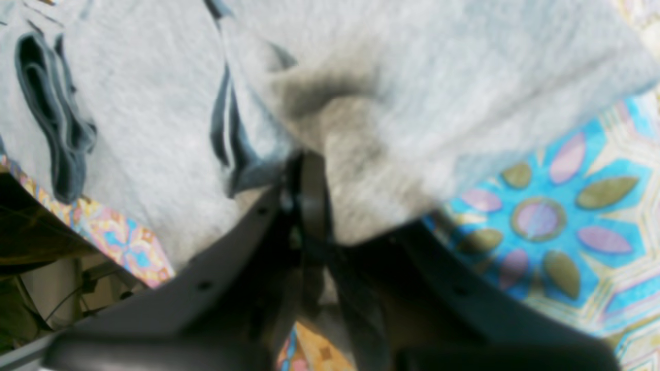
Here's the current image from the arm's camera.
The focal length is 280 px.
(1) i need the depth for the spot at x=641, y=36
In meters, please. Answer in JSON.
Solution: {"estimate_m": 0.080}
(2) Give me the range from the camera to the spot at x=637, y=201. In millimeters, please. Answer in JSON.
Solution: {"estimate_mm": 90}
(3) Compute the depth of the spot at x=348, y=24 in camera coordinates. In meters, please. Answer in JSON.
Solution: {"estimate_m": 0.098}
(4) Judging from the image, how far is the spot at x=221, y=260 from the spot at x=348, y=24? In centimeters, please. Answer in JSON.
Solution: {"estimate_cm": 8.7}
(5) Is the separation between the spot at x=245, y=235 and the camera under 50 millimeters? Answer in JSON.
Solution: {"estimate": false}
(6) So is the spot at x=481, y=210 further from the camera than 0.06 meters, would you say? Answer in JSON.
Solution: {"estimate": true}
